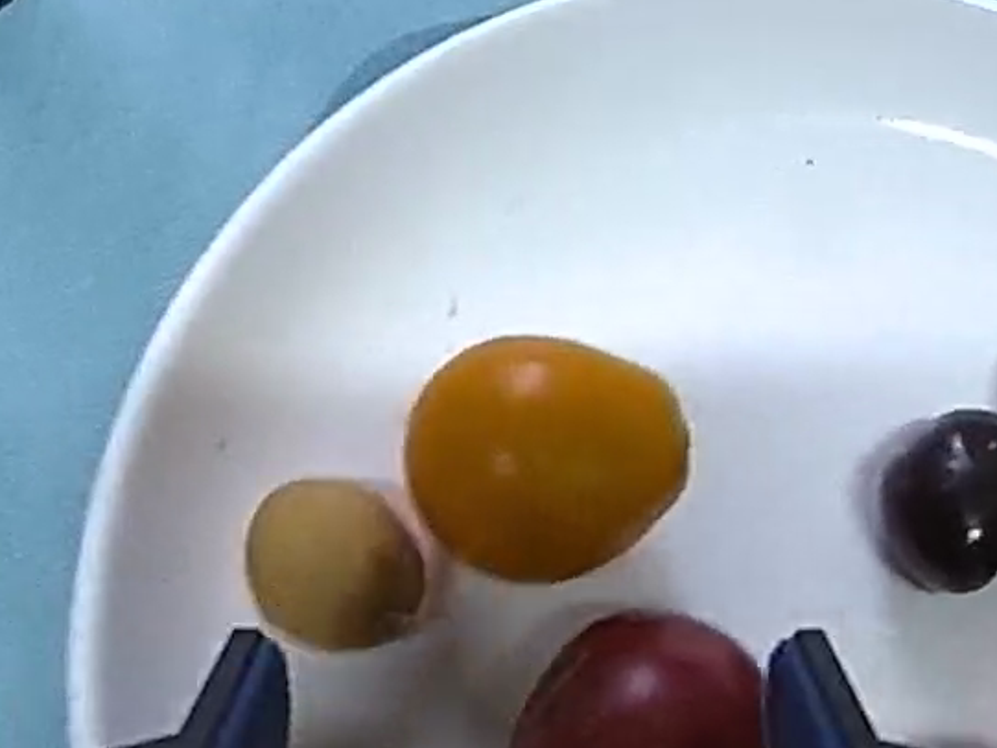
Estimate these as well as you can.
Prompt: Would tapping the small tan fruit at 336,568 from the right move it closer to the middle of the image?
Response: No.

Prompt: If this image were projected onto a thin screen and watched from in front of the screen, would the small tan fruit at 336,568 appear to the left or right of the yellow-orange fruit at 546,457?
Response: Left.

